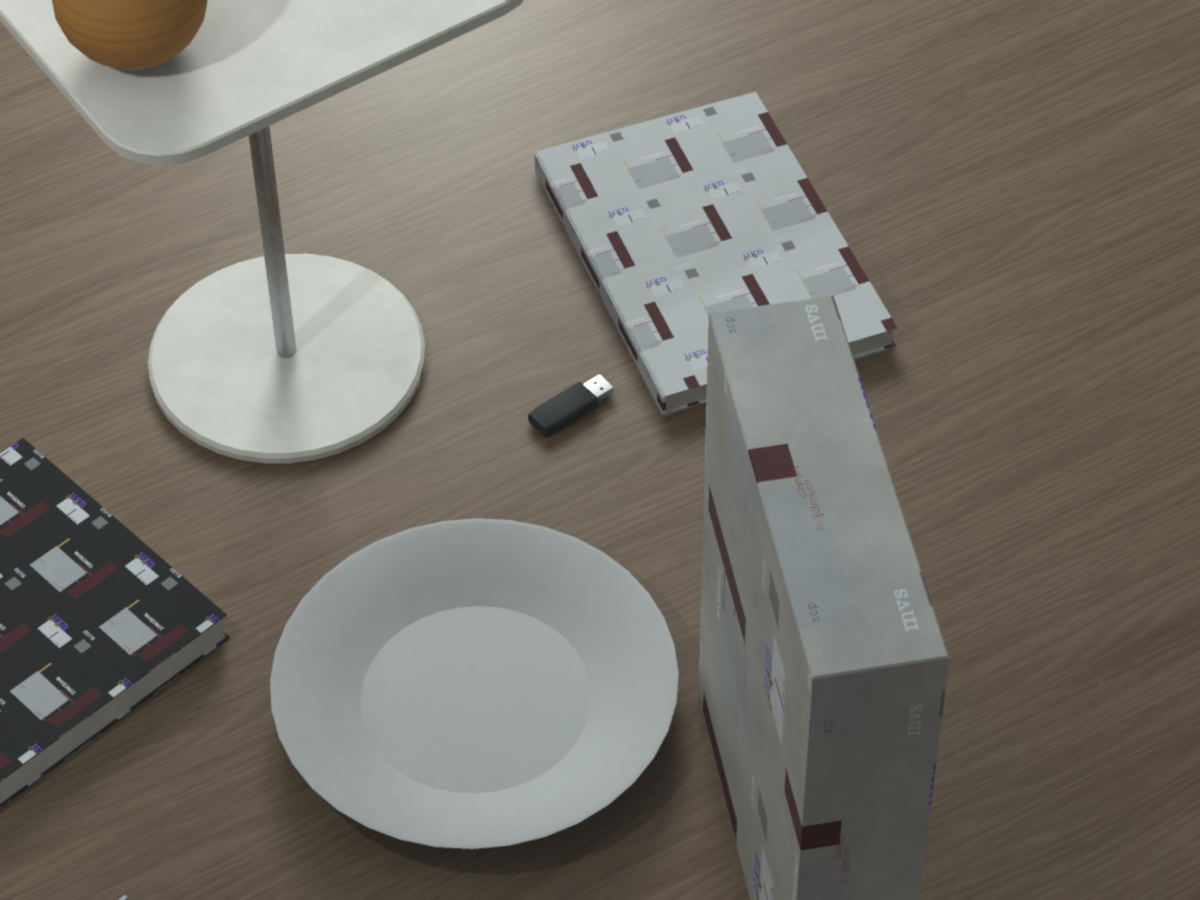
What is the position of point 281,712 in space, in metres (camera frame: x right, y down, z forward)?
(-0.154, 0.127, 1.529)

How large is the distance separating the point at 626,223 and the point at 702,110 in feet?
0.33

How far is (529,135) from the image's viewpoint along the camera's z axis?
1816 mm

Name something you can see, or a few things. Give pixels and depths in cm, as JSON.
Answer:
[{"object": "book", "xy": [702, 236], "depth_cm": 174.2}, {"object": "box", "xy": [812, 618], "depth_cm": 124.0}]

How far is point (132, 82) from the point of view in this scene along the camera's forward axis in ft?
4.68

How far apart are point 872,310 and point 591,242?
160 millimetres

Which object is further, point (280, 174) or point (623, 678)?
point (280, 174)

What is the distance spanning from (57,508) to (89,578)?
50 mm

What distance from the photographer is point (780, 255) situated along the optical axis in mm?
1732

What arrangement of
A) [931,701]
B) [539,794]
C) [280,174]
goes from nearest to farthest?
[931,701], [539,794], [280,174]

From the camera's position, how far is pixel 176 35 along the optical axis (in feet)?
4.60

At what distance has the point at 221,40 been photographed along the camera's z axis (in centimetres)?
144.3

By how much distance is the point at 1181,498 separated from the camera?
163.8cm

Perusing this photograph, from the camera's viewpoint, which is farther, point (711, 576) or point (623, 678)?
point (623, 678)

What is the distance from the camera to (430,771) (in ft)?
5.01

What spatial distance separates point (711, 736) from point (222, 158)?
490mm

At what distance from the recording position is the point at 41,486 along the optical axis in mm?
1624

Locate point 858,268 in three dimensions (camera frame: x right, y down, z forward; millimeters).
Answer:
(141, -99, 1725)
